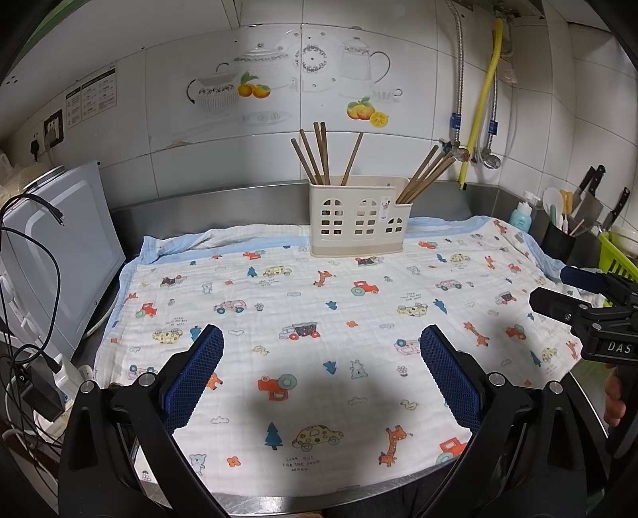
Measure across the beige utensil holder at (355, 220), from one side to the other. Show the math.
True span ≈ 15.8 cm
Opposite edges: (360, 256), (361, 175)
Span in pixels = √((361 - 360)² + (256 - 175)²) = 81 px
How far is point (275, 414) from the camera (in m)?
0.222
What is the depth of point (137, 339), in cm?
27.8
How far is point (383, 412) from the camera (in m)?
0.225
